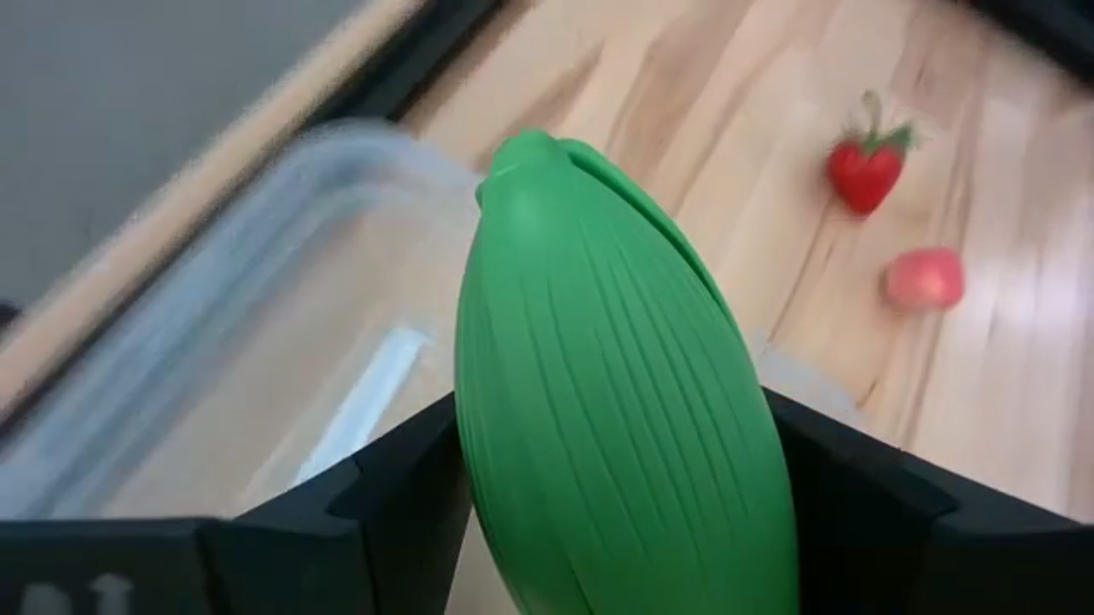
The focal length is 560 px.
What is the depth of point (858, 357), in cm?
23.5
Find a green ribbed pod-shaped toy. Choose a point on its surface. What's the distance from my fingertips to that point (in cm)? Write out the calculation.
Where the fingertips would meet: at (603, 410), depth ≈ 11.0 cm
Green ribbed pod-shaped toy: at (621, 438), depth ≈ 6.9 cm
Ahead = object depth - fingertip depth = 6.9 - 11.0 = -4.1 cm
Right of the fingertips ≈ -0.1 cm
Down from the fingertips ≈ -0.3 cm
Total distance = sqrt(ahead^2 + right^2 + down^2) = sqrt((-4.1)^2 + (-0.1)^2 + (-0.3)^2) = 4.1 cm
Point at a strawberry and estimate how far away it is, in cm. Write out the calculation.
Position in the image: (867, 154)
Opposite edges: (841, 139), (899, 173)
Size in pixels = sqrt((899 - 841)^2 + (173 - 139)^2) = 67 px
Physical size ≈ 2.9 cm
Distance from the camera = focal length * physical size / size in pixels = 560 * 2.9 / 67 = 24.2 cm
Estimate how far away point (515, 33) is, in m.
0.25
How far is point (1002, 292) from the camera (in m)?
0.27
